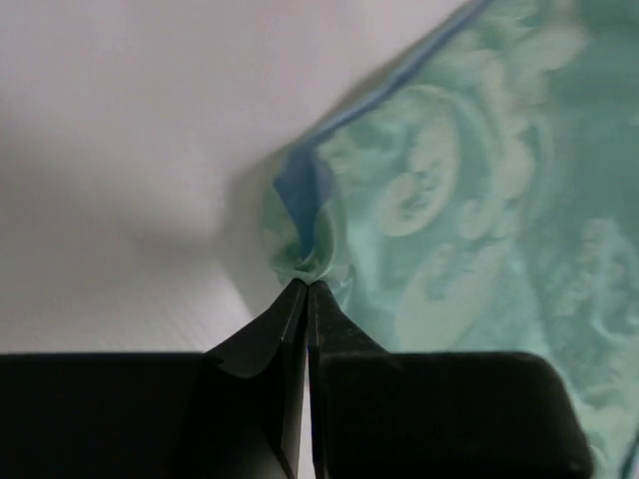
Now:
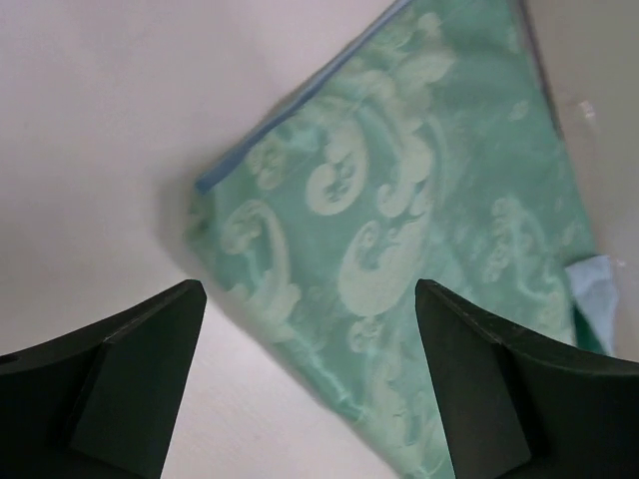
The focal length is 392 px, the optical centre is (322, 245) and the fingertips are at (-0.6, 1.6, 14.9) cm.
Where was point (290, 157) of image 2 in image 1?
[365, 162]
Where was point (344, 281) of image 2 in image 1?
[403, 314]
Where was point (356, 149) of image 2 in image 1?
[446, 155]
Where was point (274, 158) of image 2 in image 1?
[345, 164]
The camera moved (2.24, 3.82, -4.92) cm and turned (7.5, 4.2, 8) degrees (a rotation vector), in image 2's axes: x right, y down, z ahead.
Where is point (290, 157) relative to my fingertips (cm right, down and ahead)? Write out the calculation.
Match in image 1: (365, 162)
Lens distortion: small
With the camera's turn undone = (365, 162) rotated by (-7.5, -4.2, -8) degrees = (327, 212)
Shift in y = 212 - 157 = 55 px
Pixels from centre = 212 - 245 = -33 px
Depth = (focal length × move down - pixels from centre × move ahead) / shift = (392 × 3.82 - (-33) × (-4.92)) / 55 = (1497.44 - 162.36) / 55 = 1335.08 / 55 = 24.3 cm
Right of the camera = (x - centre x) × depth / focal length = (290 - 322) × 24.3 / 392 = -2.0 cm
Down from the camera = (y - centre y) × depth / focal length = (157 - 245) × 24.3 / 392 = -5.5 cm
From the fingertips = (right, down, depth) - fingertips = (-2.0, -5.5, 24.3) - (-0.6, 1.6, 14.9) = (-1.4, -7.1, 9.4) cm
Would the fingertips close on that exact spot? no
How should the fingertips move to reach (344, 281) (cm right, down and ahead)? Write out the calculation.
Match in image 1: (403, 314)
Lens distortion: small
With the camera's turn undone = (403, 314) rotated by (-7.5, -4.2, -8) degrees = (388, 357)
Shift in y = 357 - 281 = 76 px
Pixels from centre = 357 - 245 = 112 px
Depth = (focal length × move down - pixels from centre × move ahead) / shift = (392 × 3.82 - 112 × (-4.92)) / 76 = (1497.44 - (-551.04)) / 76 = 2048.48 / 76 = 27.0 cm
Right of the camera = (x - centre x) × depth / focal length = (344 - 322) × 27.0 / 392 = 1.5 cm
Down from the camera = (y - centre y) × depth / focal length = (281 - 245) × 27.0 / 392 = 2.5 cm
From the fingertips = (right, down, depth) - fingertips = (1.5, 2.5, 27.0) - (-0.6, 1.6, 14.9) = (2.1, 0.9, 12.1) cm
Would the fingertips close on that exact spot? no
